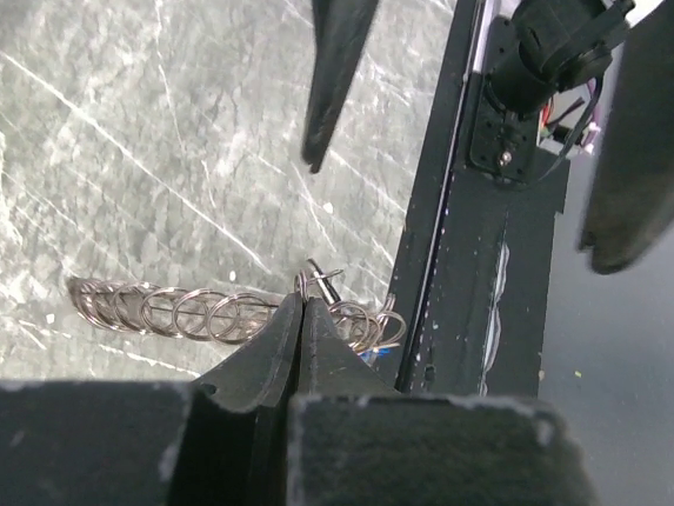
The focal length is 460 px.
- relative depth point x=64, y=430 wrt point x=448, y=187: -42.5 cm
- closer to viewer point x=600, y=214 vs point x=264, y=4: point x=600, y=214
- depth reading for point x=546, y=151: 48.8 cm
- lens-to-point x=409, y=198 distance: 44.5 cm
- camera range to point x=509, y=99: 47.1 cm
